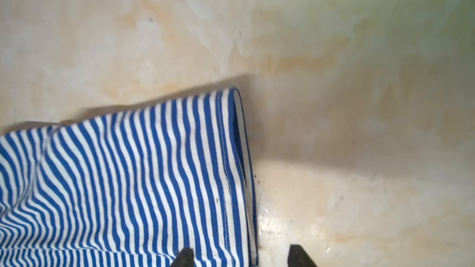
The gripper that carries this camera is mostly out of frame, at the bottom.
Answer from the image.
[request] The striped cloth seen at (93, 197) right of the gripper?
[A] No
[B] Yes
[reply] A
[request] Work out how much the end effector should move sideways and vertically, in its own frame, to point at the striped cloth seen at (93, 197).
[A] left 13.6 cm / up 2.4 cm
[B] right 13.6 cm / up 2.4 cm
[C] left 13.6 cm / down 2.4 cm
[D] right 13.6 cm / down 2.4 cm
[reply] C
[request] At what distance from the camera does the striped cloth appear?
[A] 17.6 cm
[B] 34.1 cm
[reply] A
